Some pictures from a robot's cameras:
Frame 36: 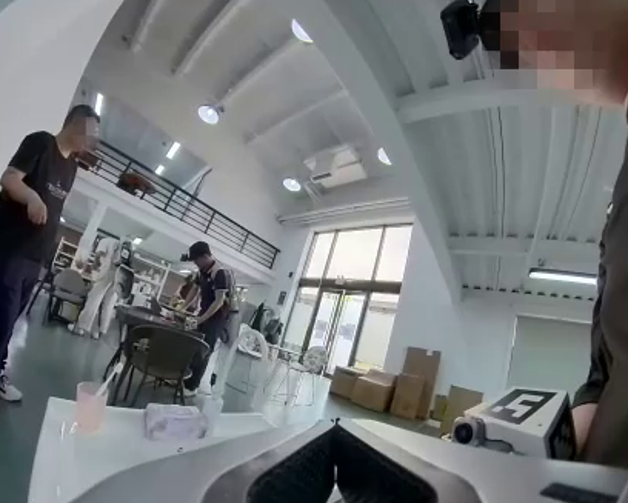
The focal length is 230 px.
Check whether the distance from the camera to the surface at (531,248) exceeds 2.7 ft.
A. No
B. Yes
B.

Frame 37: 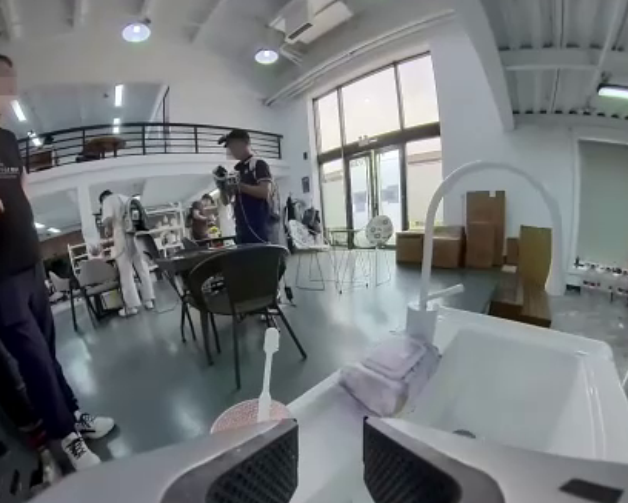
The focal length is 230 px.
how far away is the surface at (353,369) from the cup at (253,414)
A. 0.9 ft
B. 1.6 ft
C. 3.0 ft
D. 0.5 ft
D.

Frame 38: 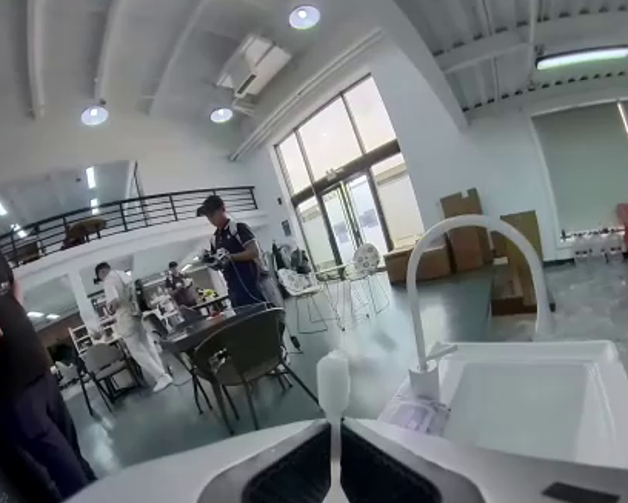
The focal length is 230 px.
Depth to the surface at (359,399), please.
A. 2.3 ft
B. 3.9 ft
B.

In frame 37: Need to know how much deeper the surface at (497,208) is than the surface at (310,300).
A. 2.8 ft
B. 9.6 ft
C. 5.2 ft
A.

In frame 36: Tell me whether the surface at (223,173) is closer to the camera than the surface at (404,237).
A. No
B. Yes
A.

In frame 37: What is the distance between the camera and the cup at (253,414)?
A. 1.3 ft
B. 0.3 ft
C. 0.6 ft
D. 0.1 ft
C.

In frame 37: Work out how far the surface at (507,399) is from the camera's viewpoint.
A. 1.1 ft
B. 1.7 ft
A.

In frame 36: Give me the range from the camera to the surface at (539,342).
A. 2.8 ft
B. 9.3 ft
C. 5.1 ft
B.

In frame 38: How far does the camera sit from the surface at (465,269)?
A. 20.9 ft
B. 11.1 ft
B.

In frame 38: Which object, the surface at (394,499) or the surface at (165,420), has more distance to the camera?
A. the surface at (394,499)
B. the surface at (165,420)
B.

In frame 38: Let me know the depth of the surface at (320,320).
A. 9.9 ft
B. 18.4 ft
A.

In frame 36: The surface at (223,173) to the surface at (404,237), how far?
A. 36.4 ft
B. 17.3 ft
B.

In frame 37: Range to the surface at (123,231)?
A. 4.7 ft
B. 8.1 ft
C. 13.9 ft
B.

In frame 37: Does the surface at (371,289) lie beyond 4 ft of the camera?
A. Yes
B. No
A.

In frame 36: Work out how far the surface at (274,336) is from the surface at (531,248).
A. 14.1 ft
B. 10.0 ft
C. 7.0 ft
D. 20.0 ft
D.

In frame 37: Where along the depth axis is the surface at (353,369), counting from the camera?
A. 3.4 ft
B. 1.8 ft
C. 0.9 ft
C.

